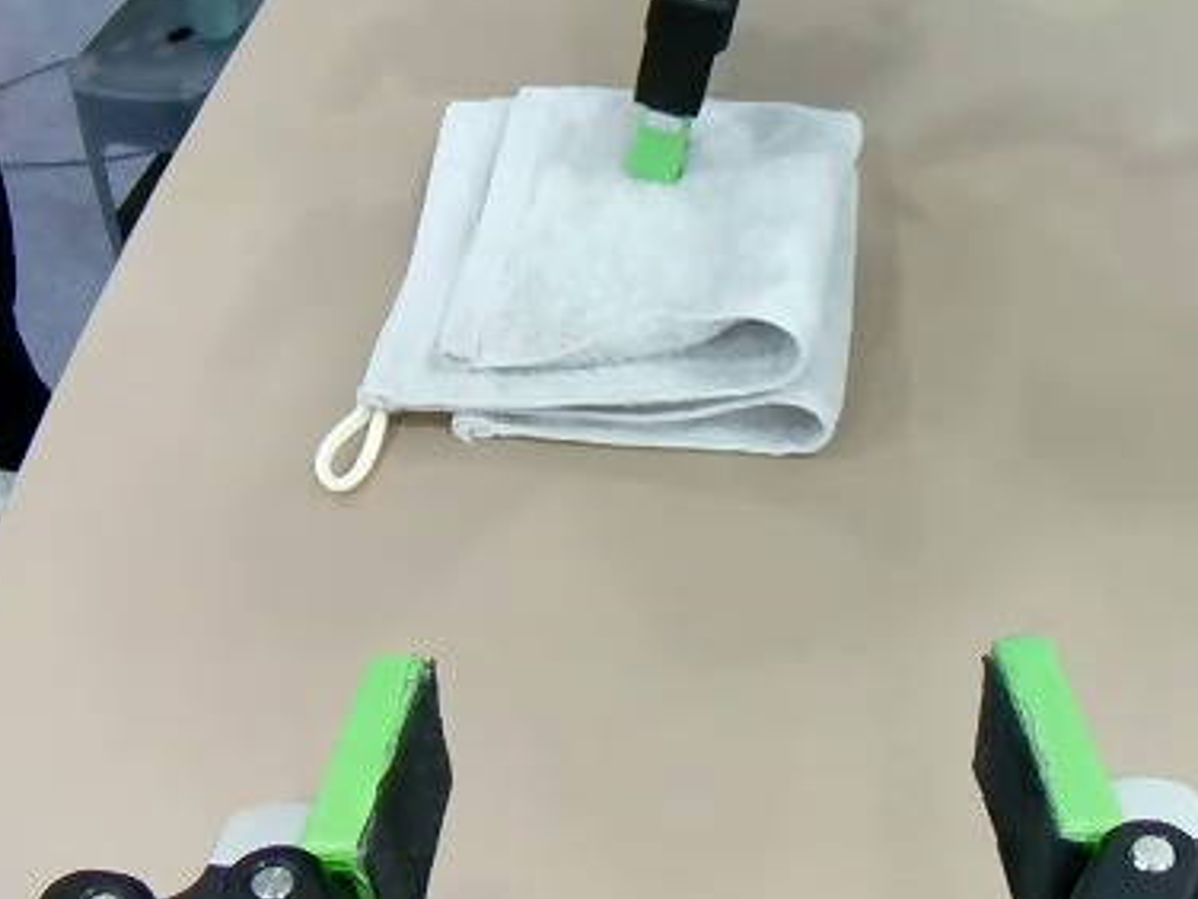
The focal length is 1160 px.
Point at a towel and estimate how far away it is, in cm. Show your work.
Location: (581, 301)
Edges: (413, 258), (852, 281)
Apparent size = sqrt((852 - 413)**2 + (281 - 258)**2) = 440 px
True size ~ 18.4 cm
Depth = focal length * true size / apparent size = 1160 * 18.4 / 440 = 48.5 cm
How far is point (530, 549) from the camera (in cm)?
40.0
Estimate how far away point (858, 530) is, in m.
0.408
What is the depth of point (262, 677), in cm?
36.6
